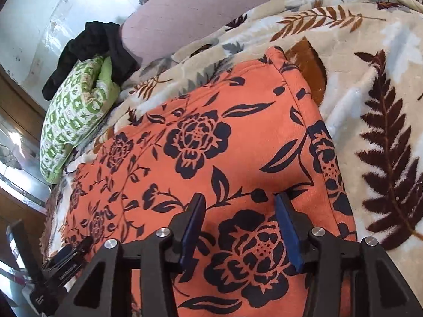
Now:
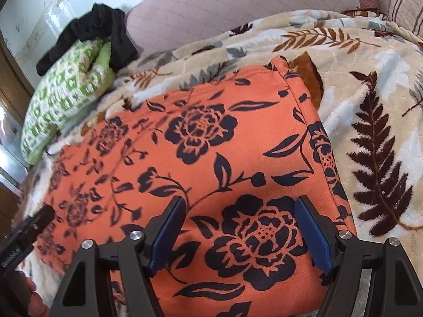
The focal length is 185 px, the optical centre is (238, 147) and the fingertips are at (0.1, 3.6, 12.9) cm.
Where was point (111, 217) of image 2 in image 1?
[121, 234]
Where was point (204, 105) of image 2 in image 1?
[199, 112]
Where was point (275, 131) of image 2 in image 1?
[271, 137]
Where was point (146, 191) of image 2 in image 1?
[149, 207]
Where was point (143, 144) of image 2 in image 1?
[145, 160]
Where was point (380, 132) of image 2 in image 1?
[394, 123]
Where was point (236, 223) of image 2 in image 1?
[233, 238]
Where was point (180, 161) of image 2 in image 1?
[179, 175]
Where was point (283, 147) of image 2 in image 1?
[280, 156]
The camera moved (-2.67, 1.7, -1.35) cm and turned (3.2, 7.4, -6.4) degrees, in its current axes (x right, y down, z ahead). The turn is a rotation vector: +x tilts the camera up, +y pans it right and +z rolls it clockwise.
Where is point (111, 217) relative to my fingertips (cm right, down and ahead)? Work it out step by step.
In image 1: (121, 234)
Lens distortion: too large to triangulate
Estimated depth ≈ 14.6 cm
Right of the camera ≈ -13.2 cm
Down from the camera ≈ 7.2 cm
Offset = (right, down, depth) - fingertips = (-13.2, 7.2, 14.6) - (0.1, 3.6, 12.9) = (-13.3, 3.6, 1.7) cm
Is that point where the fingertips would close? no
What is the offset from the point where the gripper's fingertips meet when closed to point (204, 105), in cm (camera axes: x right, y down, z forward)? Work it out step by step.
In image 1: (199, 112)
Lens distortion: small
With the camera's turn undone = (199, 112) rotated by (-3.2, -7.4, 6.4) degrees = (178, 116)
Disparity in x = 178 - 204 = -26 px
Pixels from centre = 178 - 238 = -60 px
Depth = (focal length × move right - pixels from centre × move ahead) / disparity = (185 × (-2.67) - (-60) × (-1.35)) / (-26) = (-493.95 - 81) / (-26) = -574.95 / (-26) = 22.1 cm
Right of the camera ≈ -4.3 cm
Down from the camera ≈ -5.3 cm
Offset = (right, down, depth) - fingertips = (-4.3, -5.3, 22.1) - (0.1, 3.6, 12.9) = (-4.4, -8.9, 9.2) cm
Is that point where the fingertips would close? no
